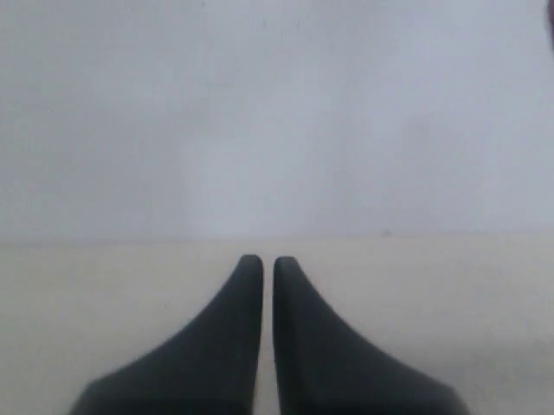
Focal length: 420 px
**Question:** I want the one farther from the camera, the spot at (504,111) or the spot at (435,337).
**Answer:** the spot at (504,111)

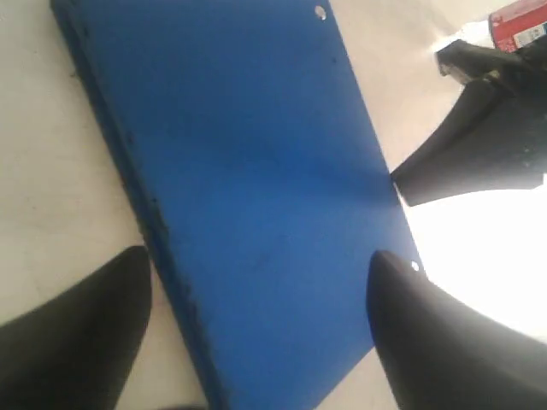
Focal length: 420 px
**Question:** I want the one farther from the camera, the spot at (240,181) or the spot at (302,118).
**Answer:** the spot at (302,118)

